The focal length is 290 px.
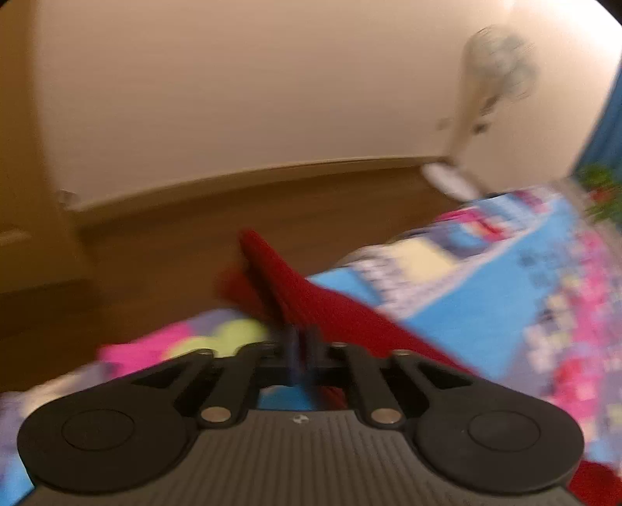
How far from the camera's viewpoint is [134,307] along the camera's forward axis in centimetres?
75.0

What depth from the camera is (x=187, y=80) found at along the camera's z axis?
0.724 meters

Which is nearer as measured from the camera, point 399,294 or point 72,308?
point 399,294

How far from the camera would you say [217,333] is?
20.0cm

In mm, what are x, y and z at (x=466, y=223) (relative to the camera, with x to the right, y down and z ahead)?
(260, -57, 405)

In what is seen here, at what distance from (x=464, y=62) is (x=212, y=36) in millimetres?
1354

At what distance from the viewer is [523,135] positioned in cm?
123.1

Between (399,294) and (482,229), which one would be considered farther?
(482,229)

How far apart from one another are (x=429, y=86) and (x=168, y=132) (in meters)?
1.270

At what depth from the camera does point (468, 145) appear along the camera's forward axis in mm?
1522

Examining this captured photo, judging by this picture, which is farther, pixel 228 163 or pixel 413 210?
pixel 413 210

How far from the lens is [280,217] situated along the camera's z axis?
1.109 meters

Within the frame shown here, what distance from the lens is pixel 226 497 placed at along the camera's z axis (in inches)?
1.41

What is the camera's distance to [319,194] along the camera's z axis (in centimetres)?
125.9

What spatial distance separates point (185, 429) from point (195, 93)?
3.191ft

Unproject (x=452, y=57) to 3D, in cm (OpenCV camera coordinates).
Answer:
(79.6, -107.3, 110.1)

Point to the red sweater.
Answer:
(311, 299)

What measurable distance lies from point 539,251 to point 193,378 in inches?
24.02
